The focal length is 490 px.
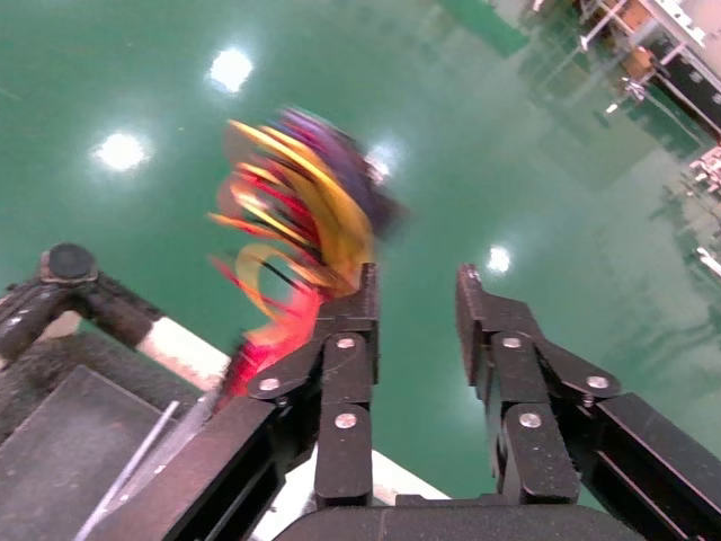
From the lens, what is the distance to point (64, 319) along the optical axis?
0.35 metres

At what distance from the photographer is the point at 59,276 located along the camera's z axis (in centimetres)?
31.4

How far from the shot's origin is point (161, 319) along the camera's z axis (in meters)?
0.34

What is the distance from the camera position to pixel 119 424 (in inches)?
13.93

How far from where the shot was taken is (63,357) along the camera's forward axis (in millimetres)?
359

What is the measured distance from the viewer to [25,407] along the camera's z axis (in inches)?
13.24

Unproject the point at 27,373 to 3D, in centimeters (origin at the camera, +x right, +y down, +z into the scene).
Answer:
(-22.6, 7.0, 34.3)

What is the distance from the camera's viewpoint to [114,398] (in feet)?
1.19

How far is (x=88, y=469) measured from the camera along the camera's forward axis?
1.084 ft

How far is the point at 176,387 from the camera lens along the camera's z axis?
37.6 cm
